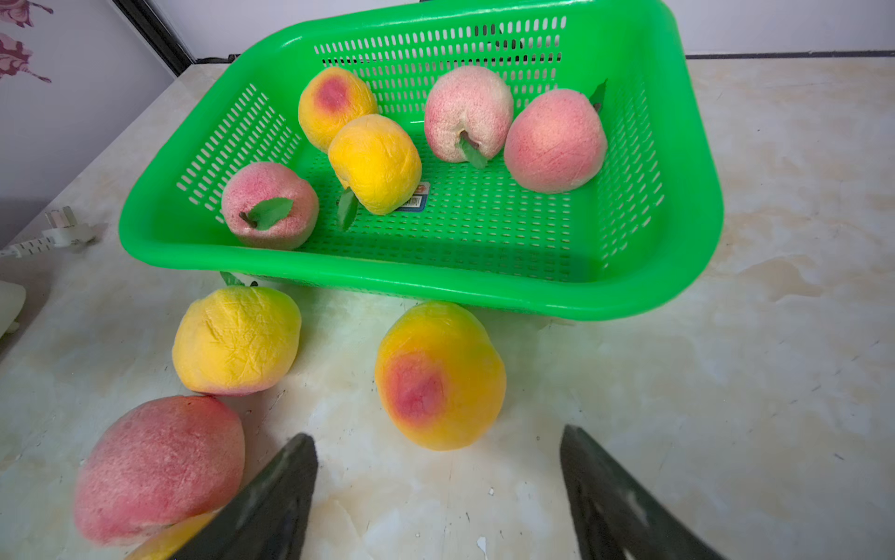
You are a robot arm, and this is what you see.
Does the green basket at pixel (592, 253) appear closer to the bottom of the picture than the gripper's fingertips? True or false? false
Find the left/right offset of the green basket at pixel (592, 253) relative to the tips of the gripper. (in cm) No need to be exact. 12cm to the right
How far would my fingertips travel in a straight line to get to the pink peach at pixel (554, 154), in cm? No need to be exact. about 20cm
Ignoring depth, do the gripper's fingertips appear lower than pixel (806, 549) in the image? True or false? false
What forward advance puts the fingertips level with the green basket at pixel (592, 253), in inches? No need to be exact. about 6in
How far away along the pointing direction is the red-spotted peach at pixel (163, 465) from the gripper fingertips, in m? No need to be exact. about 0.04m
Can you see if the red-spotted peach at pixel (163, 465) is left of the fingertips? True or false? true
